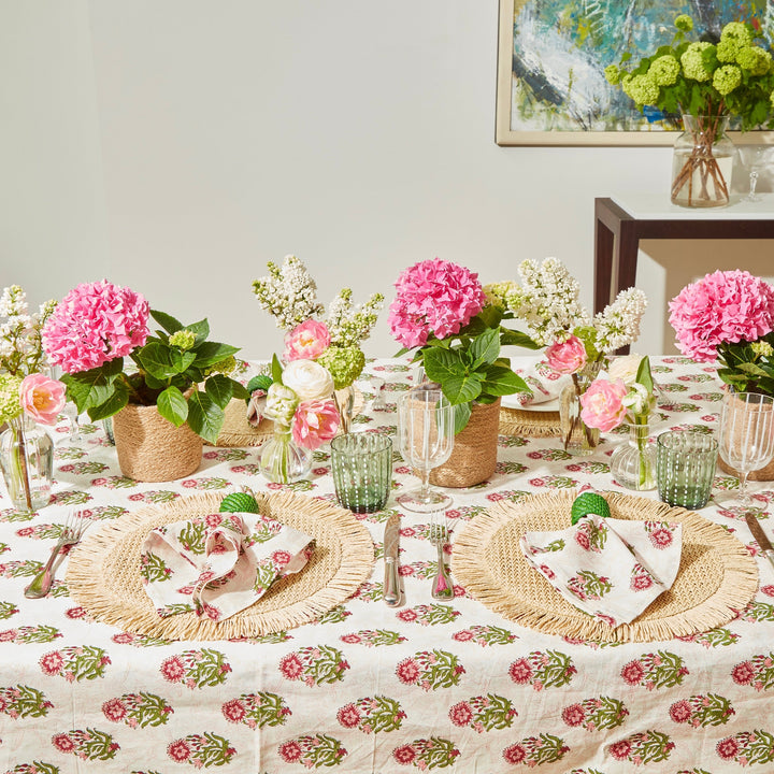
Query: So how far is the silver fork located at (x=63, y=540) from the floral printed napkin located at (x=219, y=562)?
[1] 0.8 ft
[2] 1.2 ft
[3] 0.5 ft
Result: 1
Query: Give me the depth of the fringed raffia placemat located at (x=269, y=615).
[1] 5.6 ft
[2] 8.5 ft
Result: 1
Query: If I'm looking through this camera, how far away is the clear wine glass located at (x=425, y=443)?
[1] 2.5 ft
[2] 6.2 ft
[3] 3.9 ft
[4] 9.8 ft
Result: 2
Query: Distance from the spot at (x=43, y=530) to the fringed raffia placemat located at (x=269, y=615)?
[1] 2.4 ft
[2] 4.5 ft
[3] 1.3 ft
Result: 3
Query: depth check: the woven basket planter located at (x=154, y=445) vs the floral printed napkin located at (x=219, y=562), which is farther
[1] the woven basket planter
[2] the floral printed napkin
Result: 1
